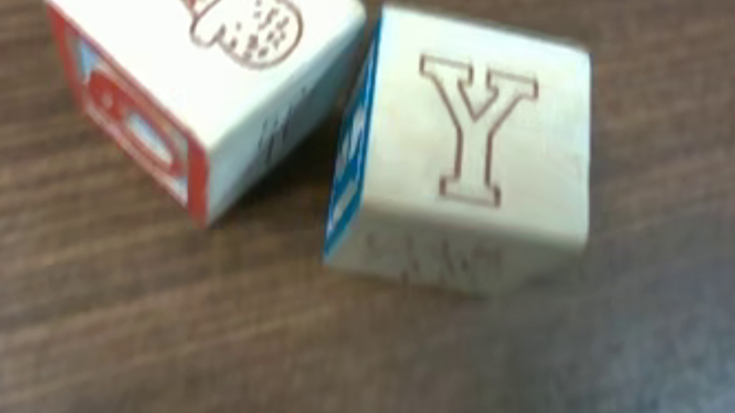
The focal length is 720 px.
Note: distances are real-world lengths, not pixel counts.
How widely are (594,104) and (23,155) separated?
0.106 m

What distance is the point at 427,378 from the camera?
0.118 metres

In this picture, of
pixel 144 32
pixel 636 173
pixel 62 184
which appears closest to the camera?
pixel 144 32

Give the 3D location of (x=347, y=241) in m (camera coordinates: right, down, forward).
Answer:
(-0.003, 0.005, 0.107)

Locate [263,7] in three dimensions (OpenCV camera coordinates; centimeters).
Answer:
(-1.4, -2.7, 9.9)

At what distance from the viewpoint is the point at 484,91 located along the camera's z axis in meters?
0.102

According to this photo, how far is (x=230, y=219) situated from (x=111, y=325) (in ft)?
0.086

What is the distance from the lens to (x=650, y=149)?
14.4 centimetres

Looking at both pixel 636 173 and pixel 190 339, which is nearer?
pixel 190 339

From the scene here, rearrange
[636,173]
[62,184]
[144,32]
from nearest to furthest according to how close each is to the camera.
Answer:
[144,32], [62,184], [636,173]

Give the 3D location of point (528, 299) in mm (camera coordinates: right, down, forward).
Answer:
(28, 17, 127)

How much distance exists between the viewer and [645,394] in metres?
0.125

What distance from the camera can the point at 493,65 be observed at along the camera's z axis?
104 millimetres

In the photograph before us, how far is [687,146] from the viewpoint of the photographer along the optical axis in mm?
146

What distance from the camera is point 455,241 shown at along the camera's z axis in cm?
10.1

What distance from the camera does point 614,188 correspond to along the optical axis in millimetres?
139

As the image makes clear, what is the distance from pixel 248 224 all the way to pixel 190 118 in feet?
0.106

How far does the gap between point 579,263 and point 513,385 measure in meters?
0.027

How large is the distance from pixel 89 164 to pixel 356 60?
0.159 ft

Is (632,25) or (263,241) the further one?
(632,25)

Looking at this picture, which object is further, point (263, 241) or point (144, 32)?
point (263, 241)

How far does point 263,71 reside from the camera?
0.097 metres
